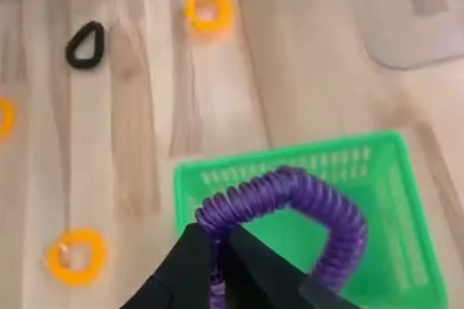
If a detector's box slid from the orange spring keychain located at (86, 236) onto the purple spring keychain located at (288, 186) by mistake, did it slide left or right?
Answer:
Right
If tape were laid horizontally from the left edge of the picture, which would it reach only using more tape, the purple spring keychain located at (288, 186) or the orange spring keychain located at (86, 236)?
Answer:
The purple spring keychain
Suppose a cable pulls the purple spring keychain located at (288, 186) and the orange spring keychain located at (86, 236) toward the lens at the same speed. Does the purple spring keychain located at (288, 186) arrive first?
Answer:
Yes
